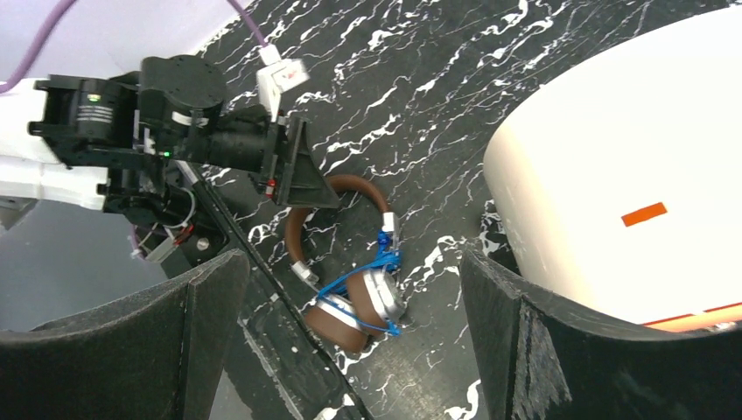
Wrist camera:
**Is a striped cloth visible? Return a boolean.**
false

